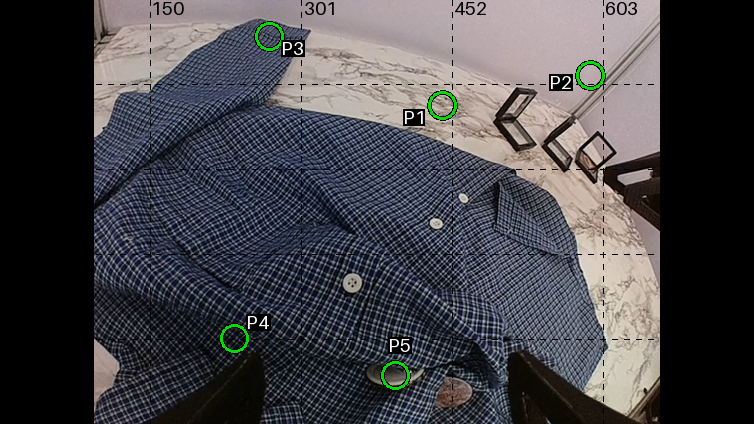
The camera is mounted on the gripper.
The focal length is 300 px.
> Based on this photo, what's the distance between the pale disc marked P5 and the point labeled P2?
~87.7 centimeters
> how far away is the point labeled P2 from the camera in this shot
~62.5 centimeters
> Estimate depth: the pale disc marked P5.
~18.1 centimeters
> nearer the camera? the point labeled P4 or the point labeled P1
the point labeled P4
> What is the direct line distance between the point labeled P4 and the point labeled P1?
~42.3 centimeters
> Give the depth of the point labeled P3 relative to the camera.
~37.8 centimeters
